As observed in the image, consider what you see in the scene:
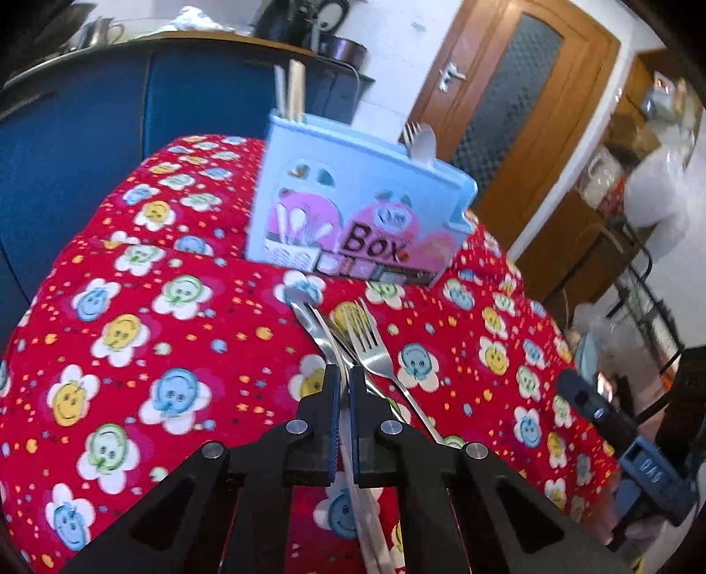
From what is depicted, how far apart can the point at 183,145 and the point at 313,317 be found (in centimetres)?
37.4

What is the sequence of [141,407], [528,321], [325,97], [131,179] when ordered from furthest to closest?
[325,97]
[528,321]
[131,179]
[141,407]

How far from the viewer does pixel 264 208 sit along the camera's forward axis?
0.179 metres

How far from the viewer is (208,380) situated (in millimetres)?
134

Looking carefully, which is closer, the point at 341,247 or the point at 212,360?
the point at 212,360

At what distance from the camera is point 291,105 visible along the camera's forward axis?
0.537ft

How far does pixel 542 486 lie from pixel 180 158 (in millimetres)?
529

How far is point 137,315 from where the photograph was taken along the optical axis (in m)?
0.139

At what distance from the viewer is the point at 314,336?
17.5cm

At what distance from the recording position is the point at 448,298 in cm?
25.4

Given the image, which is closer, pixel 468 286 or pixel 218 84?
pixel 468 286

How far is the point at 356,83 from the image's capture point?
103.1cm

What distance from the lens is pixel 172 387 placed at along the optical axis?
4.82 inches

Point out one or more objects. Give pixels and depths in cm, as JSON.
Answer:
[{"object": "silver knife", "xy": [319, 329], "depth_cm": 17.8}, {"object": "red smiley tablecloth", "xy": [133, 353], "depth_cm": 12.3}, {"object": "fork", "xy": [369, 342], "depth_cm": 18.8}, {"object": "light-blue utensil box", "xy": [353, 208], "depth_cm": 18.2}]

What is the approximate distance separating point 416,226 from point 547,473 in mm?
237

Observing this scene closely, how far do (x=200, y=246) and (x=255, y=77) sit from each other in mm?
691

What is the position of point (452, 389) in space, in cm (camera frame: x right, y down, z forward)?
(7.7, 6.4, 18.2)

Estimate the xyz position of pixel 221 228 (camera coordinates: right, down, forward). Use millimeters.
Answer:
(-119, -70, 232)
